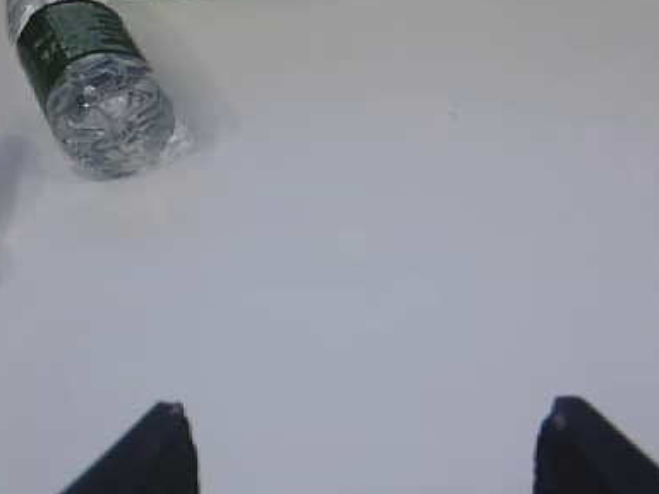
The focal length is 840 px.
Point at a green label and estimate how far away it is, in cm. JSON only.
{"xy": [69, 30], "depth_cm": 42.8}
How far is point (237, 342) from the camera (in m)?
0.381
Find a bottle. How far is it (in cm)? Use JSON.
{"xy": [108, 108], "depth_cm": 41.0}
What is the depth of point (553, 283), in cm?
39.5
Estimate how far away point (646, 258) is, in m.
0.402
